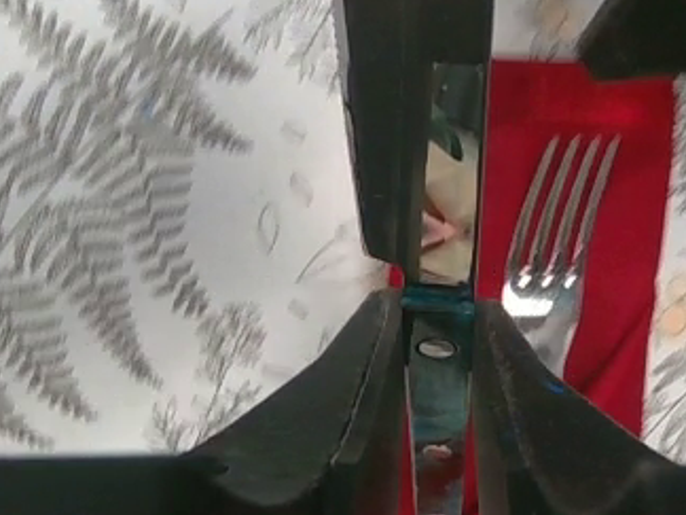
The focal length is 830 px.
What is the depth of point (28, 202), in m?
0.202
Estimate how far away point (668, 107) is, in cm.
23.5
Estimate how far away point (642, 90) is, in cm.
23.0
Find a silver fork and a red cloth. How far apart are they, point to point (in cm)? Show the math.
Silver fork: pixel (543, 272), depth ~ 24.0 cm
Red cloth: pixel (538, 100), depth ~ 22.3 cm
Gap in the image plane ~ 4.7 cm
Depth gap = 24.0 - 22.3 = 1.7 cm
Distance = sqrt(gap in the image plane**2 + depth gap**2) = sqrt(4.7**2 + 1.7**2) = 5.0 cm
